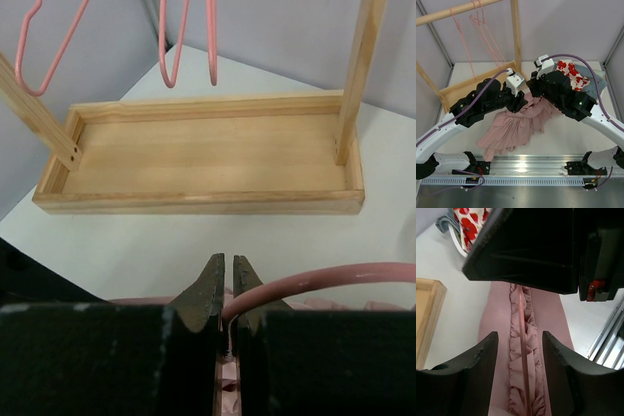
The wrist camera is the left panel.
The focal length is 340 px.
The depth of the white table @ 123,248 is 58.6 cm.
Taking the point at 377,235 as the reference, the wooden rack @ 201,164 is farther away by 12.4 cm.
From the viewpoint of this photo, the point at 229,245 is 55.3 cm away.
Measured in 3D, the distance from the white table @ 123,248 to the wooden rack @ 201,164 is 20.4 cm.
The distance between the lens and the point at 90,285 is 56.4 cm.
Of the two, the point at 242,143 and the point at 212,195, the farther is the point at 242,143.
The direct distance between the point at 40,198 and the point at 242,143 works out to 37.0 cm.
